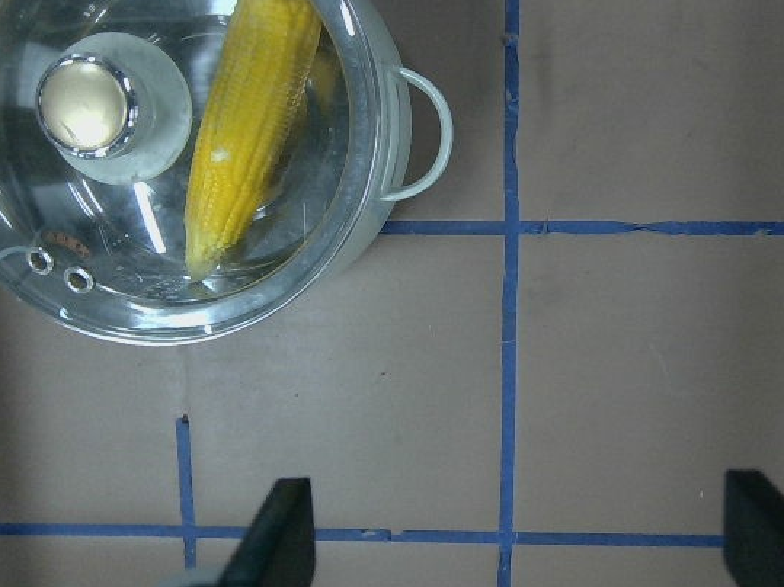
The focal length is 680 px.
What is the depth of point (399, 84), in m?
0.38
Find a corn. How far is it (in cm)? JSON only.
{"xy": [275, 26], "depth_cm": 37.6}
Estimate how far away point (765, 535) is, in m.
0.12
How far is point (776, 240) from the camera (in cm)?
47.6
